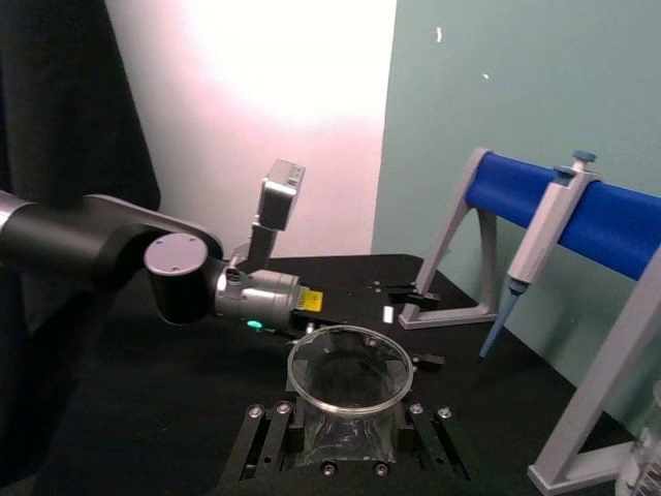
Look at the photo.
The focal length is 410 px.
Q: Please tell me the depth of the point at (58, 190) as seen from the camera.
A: ~74.4 cm
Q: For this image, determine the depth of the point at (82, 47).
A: ~75.1 cm
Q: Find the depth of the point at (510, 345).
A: ~60.4 cm
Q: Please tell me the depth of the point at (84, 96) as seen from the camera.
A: ~76.4 cm
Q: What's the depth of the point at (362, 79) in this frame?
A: ~102.9 cm
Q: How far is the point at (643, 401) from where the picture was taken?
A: ~44.5 cm
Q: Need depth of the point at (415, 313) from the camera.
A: ~61.8 cm
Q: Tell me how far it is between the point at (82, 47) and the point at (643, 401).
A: ~102.1 cm
